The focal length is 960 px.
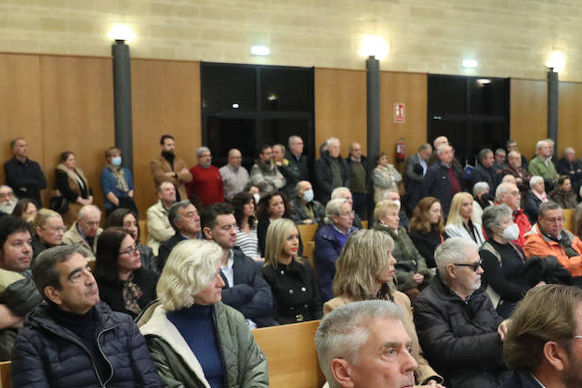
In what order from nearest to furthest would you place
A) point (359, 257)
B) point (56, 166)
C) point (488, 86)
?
1. point (359, 257)
2. point (56, 166)
3. point (488, 86)

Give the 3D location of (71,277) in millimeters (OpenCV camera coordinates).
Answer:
(-749, 287, 3308)

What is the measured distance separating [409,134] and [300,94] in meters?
2.14

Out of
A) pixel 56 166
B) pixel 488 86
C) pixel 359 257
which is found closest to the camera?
pixel 359 257

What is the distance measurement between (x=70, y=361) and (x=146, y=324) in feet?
1.37

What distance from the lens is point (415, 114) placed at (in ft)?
50.1

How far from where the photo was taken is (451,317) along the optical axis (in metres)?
4.23

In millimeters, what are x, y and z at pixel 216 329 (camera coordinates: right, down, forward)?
(-286, 520, 3663)

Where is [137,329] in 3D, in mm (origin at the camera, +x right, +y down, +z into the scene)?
(-556, 495, 3478)

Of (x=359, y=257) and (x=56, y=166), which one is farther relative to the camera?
(x=56, y=166)

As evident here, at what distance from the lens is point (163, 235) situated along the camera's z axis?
8.03 m

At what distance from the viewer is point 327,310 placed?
4606 mm

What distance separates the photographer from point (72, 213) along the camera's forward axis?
11927 mm

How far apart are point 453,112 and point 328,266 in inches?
393

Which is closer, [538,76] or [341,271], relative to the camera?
[341,271]

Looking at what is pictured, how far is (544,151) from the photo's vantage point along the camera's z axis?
14995 mm

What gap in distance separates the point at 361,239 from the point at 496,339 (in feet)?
2.42

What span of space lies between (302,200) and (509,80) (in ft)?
20.7

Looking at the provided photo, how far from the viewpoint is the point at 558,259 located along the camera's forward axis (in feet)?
19.3

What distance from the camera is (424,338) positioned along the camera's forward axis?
418cm

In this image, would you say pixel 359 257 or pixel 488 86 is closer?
pixel 359 257

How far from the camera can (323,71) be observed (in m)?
14.2

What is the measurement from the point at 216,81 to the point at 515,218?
6.61 metres
